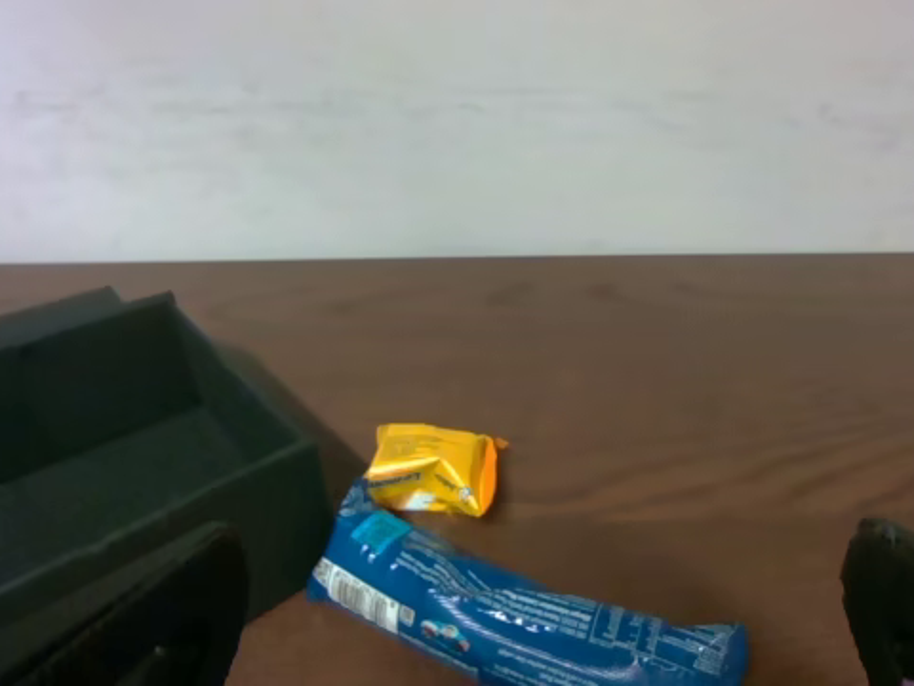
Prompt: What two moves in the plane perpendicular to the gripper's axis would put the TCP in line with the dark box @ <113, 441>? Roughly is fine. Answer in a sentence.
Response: To center the dark box @ <113, 441> on the tool axis, the gripper moves 26 cm to the left and 14 cm down.

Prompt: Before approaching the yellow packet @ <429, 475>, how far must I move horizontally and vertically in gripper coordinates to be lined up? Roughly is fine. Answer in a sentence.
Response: The sideways and vertical offset from the gripper's axis to the yellow packet @ <429, 475> is 6 cm to the left and 12 cm down.

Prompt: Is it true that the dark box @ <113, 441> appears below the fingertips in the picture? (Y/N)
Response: N.

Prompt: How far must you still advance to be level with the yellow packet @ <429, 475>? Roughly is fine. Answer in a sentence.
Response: The yellow packet @ <429, 475> is 18 cm ahead.

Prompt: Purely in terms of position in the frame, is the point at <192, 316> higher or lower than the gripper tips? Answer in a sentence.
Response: In the frame, the point at <192, 316> appears higher than the gripper tips.

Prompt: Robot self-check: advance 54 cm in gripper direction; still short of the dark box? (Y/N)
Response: N.

